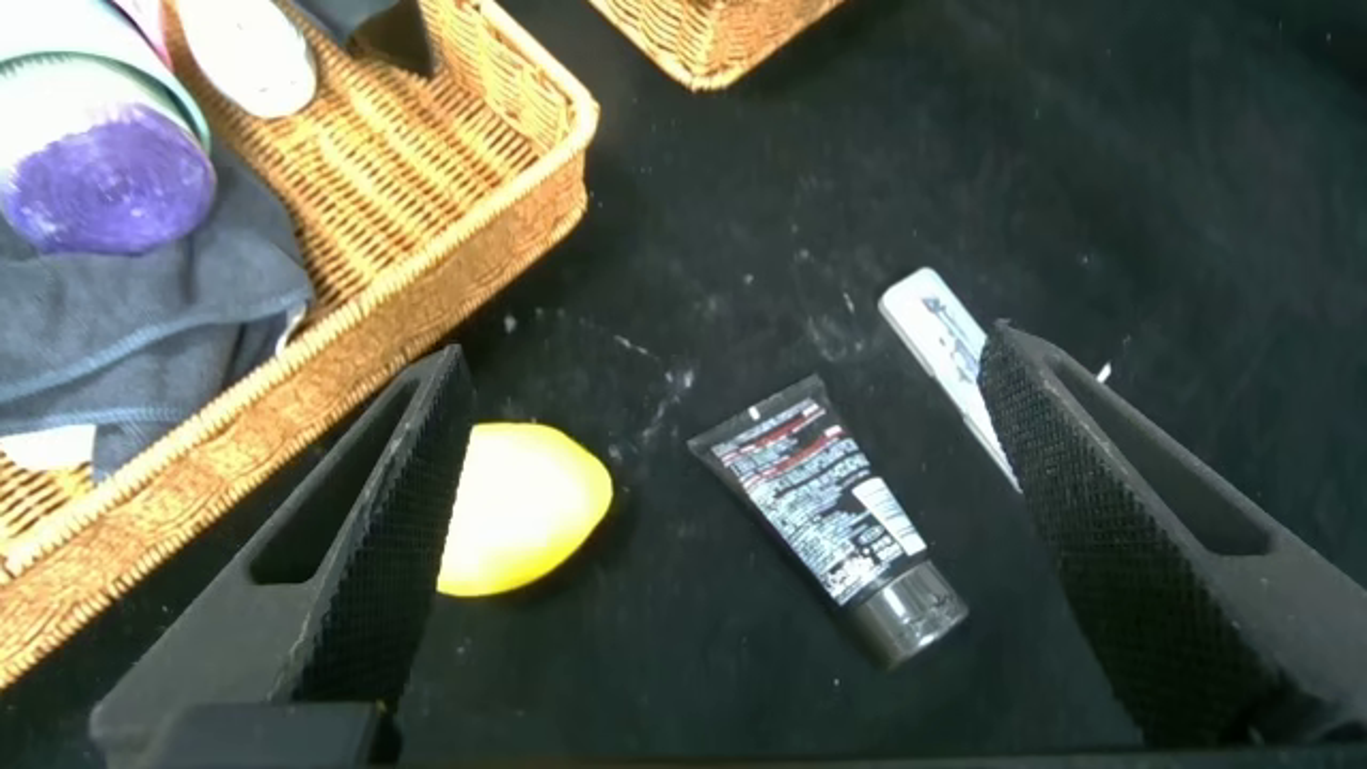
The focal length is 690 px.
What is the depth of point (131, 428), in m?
0.23
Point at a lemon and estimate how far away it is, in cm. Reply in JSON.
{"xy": [535, 494], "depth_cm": 25.9}
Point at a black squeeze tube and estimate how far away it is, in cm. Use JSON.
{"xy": [780, 451], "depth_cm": 32.2}
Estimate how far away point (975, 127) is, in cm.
43.3
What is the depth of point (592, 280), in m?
0.35
